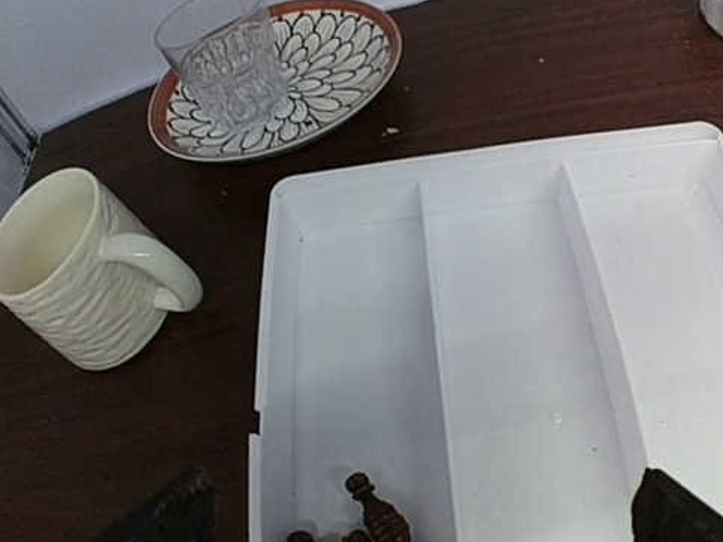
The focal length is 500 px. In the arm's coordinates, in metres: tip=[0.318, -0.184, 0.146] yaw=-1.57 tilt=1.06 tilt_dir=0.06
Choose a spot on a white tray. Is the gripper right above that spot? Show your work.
White tray: at (511, 327)
Spot straight below the gripper: (454, 537)
Error right in the image ≈ 0.031 m
Error up in the image ≈ 0.104 m
Image right, in the arm's axes = (cos(yaw), sin(yaw)) = (cos(-1.57), sin(-1.57)) = (0.001, -1.000)
Image up, in the arm's axes = (-sin(yaw), cos(yaw)) = (1.000, 0.001)
Move = error right × image right + error up × image up = 0.031 × (0.001, -1.000) + 0.104 × (1.000, 0.001) = (0.104, -0.031) m
Target = tip + move = (0.318, -0.184) + (0.104, -0.031) = (0.422, -0.215) m
Distance to move = √(0.104² + (-0.031)²) = 0.109 m
Lined up (within 0.02 m)? 0.109 ≥ 0.02, so no
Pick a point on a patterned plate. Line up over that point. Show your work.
Patterned plate: at (338, 44)
Spot straight below the gripper: (454, 537)
Error right in the image ≈ -0.088 m
Error up in the image ≈ 0.364 m
Image right, in the arm's axes = (cos(yaw), sin(yaw)) = (cos(-1.57), sin(-1.57)) = (0.001, -1.000)
Image up, in the arm's axes = (-sin(yaw), cos(yaw)) = (1.000, 0.001)
Move = error right × image right + error up × image up = -0.088 × (0.001, -1.000) + 0.364 × (1.000, 0.001) = (0.364, 0.088) m
Target = tip + move = (0.318, -0.184) + (0.364, 0.088) = (0.682, -0.096) m
Distance to move = √(0.364² + 0.088²) = 0.374 m
Lined up before the move (within 0.02 m)? 0.374 ≥ 0.02, so no
